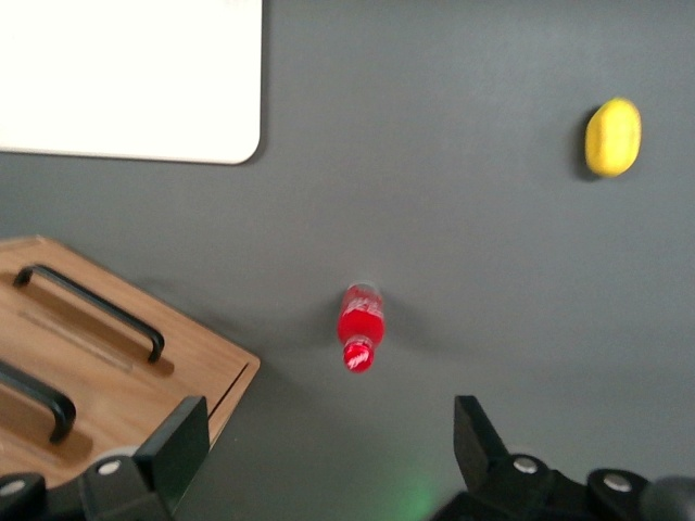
Camera-to-surface at column 352, row 466 range? (Unit: centimeters) Roughly is fine. Reply in plain English.
The camera sees the surface at column 352, row 466 at a depth of 61cm.

Camera-to-surface at column 477, row 437 range? (Unit: centimeters) Roughly is fine. Reply in plain English.
The camera sees the surface at column 477, row 437 at a depth of 11cm.

Camera-to-surface at column 436, row 312 range? (Unit: centimeters) Roughly is fine. Reply in plain English.
The camera sees the surface at column 436, row 312 at a depth of 57cm.

Camera-to-surface at column 670, row 21 range? (Unit: centimeters) Roughly is fine. Reply in plain English.
The camera sees the surface at column 670, row 21 at a depth of 49cm.

Camera-to-surface at column 332, row 154 range? (Unit: centimeters) Roughly is fine. Reply in plain English.
The camera sees the surface at column 332, row 154 at a depth of 53cm.

